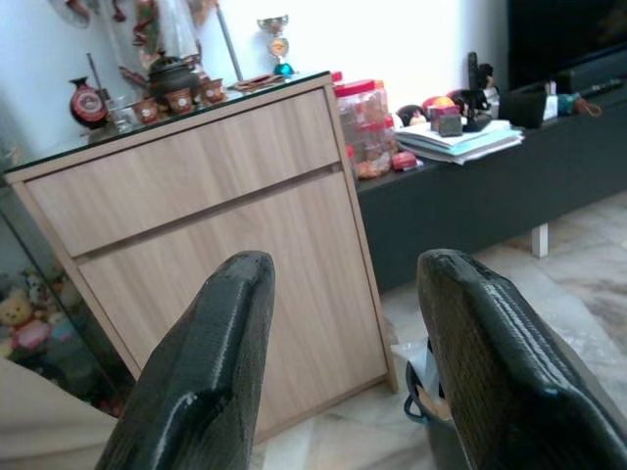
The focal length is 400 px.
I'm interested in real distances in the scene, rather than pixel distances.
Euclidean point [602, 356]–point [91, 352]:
1.31 metres
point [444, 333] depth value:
0.09 metres
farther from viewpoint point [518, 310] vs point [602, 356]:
point [602, 356]
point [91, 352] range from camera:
0.99 metres
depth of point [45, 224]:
0.67 metres
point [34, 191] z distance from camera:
0.65 metres
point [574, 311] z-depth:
1.19 metres
